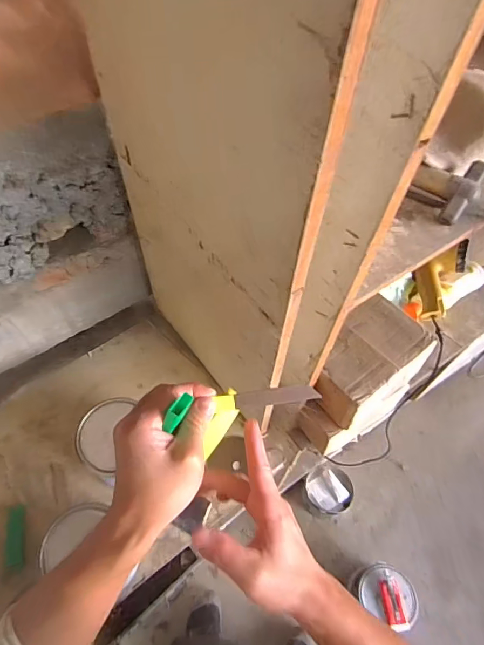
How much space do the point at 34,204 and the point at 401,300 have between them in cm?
70.5

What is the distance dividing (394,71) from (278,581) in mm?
369

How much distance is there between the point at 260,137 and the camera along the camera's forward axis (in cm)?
30.5

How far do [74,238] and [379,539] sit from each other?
48.90 inches

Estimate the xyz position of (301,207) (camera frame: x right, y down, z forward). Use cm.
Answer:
(4.1, -8.1, 29.9)

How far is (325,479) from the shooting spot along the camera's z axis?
4.332 feet

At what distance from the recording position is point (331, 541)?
131.8 cm

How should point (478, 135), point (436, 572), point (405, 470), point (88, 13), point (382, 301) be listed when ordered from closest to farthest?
point (88, 13) < point (478, 135) < point (382, 301) < point (436, 572) < point (405, 470)

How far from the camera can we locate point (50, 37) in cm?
49.3

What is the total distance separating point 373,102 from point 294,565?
35.3 cm

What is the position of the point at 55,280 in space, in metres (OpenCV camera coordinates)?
(-0.333, -0.074, 0.742)

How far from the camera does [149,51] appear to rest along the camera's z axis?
1.210ft

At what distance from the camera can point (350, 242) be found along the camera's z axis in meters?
0.388

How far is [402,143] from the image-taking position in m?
0.292

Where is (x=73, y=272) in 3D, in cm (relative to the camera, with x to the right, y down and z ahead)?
(-30.7, -9.1, 75.8)

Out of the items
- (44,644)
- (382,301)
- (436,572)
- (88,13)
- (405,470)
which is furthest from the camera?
(405,470)

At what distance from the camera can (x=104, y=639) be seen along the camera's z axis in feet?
3.277

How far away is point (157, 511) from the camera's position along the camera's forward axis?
1.005 feet

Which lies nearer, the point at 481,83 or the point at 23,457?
the point at 481,83

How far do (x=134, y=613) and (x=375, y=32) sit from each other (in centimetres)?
126.7

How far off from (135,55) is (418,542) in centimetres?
144.7

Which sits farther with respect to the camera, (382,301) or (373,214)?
(382,301)

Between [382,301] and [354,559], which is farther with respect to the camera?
[354,559]
